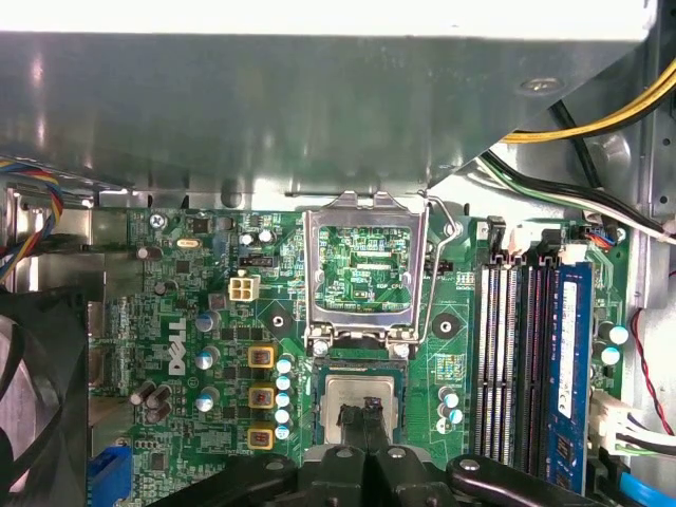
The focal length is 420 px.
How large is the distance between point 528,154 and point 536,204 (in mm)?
24

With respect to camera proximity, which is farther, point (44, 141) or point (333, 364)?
point (333, 364)

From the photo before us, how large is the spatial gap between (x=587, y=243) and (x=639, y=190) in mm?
38

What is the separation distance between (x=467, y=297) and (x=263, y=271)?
0.302ft

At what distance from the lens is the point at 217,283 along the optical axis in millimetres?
189

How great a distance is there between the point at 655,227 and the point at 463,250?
0.078 m

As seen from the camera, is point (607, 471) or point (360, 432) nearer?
point (360, 432)

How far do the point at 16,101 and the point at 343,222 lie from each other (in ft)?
0.395

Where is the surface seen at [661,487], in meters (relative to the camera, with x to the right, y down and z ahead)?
(0.157, 0.111, 0.200)

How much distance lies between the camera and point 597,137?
192mm

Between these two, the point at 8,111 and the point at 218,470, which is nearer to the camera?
the point at 8,111

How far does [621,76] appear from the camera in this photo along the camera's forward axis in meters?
0.191

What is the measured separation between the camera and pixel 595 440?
0.569 feet

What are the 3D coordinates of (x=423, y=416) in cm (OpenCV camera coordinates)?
(3.8, 7.1, 18.8)

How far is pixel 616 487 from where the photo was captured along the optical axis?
0.532ft

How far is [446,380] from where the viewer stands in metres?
0.188

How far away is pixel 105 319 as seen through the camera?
0.621 feet

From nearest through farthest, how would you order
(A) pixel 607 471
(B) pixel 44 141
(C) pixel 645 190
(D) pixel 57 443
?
1. (B) pixel 44 141
2. (D) pixel 57 443
3. (A) pixel 607 471
4. (C) pixel 645 190

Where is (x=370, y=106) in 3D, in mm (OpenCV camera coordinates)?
(5, -25, 69)

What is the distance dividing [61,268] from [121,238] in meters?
0.032

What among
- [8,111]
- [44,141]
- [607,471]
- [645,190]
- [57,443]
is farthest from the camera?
[645,190]

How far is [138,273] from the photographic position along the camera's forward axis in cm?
18.6

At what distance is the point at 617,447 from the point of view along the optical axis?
0.540 ft
